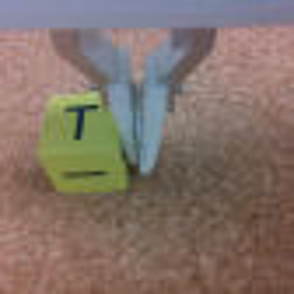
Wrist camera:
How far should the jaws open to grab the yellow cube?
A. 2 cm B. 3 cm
B
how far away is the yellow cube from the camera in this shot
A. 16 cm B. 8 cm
A
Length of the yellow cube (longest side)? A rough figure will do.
5 cm
